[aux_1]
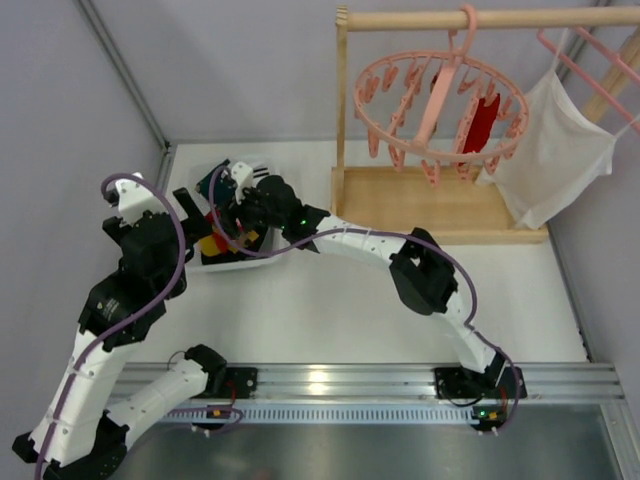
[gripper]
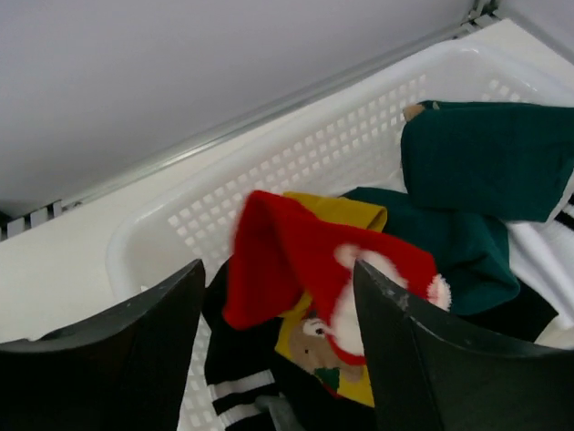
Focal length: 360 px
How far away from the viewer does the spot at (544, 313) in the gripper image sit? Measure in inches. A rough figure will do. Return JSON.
{"result_in": 9}
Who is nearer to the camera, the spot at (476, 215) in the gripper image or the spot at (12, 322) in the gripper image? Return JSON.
{"result": "spot at (476, 215) in the gripper image"}
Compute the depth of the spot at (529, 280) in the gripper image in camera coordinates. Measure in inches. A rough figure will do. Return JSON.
{"result_in": 10}
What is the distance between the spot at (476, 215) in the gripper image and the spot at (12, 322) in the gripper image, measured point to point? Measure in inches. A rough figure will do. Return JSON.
{"result_in": 17}
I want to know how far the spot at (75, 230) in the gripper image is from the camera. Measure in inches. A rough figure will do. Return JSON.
{"result_in": 16}
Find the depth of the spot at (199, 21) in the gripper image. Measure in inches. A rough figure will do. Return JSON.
{"result_in": 15}
